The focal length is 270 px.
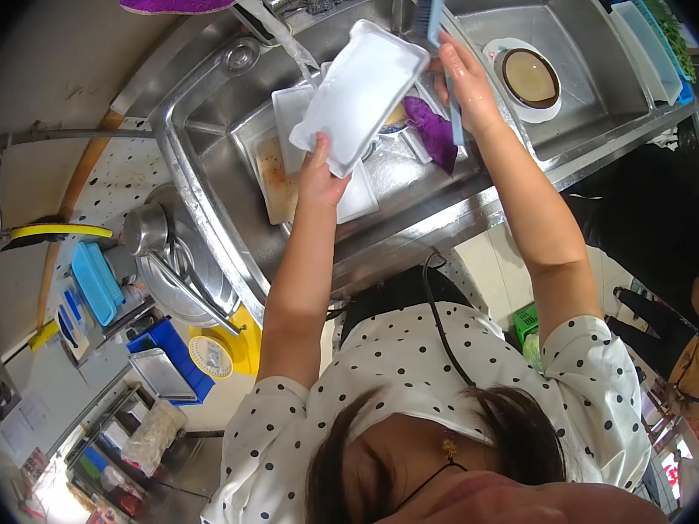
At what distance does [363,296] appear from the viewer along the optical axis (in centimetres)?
46.9

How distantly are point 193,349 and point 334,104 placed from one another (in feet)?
3.545

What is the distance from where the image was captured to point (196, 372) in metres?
1.186

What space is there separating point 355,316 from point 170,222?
0.561 m

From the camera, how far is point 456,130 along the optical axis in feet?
0.966

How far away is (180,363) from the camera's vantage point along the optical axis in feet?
3.654

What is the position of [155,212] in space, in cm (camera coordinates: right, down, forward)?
(-50.3, -13.2, 55.4)

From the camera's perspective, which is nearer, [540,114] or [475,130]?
[475,130]

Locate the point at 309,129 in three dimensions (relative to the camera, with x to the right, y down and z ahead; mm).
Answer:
(-59, -198, 366)

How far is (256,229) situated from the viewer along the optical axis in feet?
1.944

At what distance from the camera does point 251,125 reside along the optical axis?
599 millimetres

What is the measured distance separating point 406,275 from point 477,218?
159 mm

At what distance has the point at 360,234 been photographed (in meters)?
0.693

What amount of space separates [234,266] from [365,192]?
32.9cm

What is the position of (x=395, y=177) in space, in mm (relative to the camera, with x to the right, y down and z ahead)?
(106, -199, 602)

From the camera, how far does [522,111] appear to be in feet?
1.578

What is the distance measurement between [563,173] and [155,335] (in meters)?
1.602

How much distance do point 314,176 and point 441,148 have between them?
33.5cm

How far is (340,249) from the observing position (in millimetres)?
737
